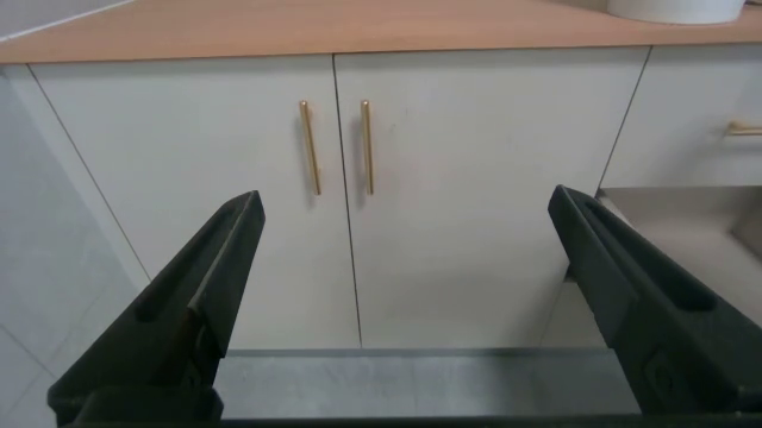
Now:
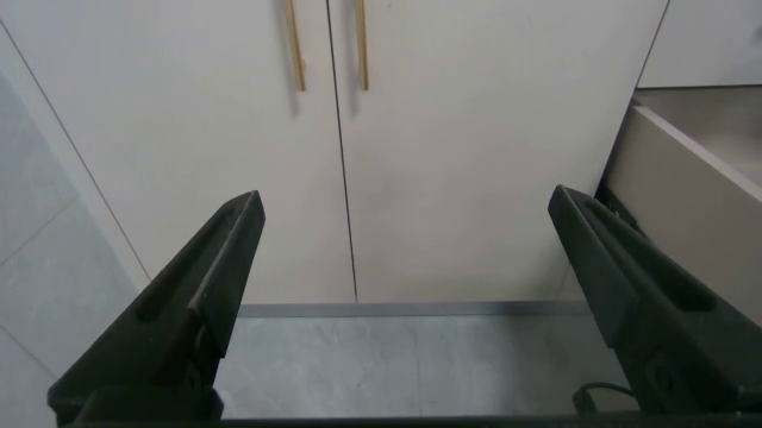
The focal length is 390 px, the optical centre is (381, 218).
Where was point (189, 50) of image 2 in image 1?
[221, 160]
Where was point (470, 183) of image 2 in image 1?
[461, 256]
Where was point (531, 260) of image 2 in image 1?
[515, 314]
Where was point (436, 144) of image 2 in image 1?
[430, 227]
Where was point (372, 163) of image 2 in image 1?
[375, 242]
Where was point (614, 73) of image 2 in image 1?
[582, 174]
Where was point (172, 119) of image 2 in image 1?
[204, 209]
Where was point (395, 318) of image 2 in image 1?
[395, 357]
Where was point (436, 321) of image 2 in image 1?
[432, 360]
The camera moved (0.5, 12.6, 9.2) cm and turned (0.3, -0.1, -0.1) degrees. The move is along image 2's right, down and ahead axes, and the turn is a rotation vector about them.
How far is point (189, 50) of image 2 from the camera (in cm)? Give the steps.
Match in image 1: (221, 160)
Lens distortion: small
Corrected for the turn = (221, 160) rotated by (-0.3, 0.1, 0.1) degrees = (222, 162)
Shift in y = 162 - 50 = 112 px
Pixels from centre = 162 - 218 = -56 px
Depth = (focal length · move down - pixels from centre · move ahead) / shift = (390 · 12.6 - (-56) · 9.2) / 112 = (4914 - (-515.2)) / 112 = 5429.2 / 112 = 48.5 cm
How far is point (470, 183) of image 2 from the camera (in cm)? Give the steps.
Match in image 1: (461, 256)
Lens distortion: small
Corrected for the turn = (461, 256) rotated by (-0.3, 0.1, 0.1) degrees = (462, 258)
Shift in y = 258 - 183 = 75 px
Pixels from centre = 258 - 218 = 40 px
Depth = (focal length · move down - pixels from centre · move ahead) / shift = (390 · 12.6 - 40 · 9.2) / 75 = (4914 - 368) / 75 = 4546 / 75 = 60.6 cm
